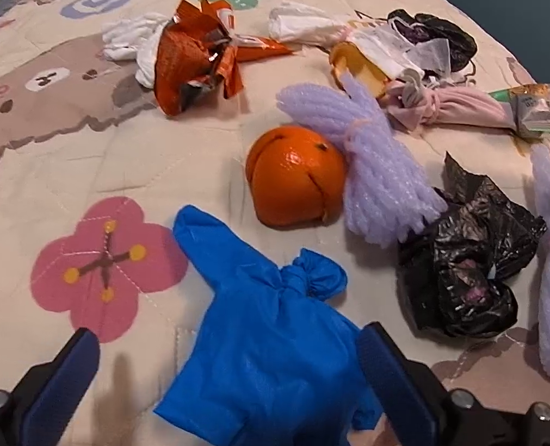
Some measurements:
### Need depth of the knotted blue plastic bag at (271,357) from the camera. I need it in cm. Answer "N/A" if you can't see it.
10.8 centimeters.

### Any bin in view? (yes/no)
No.

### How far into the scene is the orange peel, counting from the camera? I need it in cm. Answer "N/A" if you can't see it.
16.0 centimeters.

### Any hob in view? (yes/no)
No.

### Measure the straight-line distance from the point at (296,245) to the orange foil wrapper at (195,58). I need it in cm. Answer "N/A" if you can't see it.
13.8 centimeters.

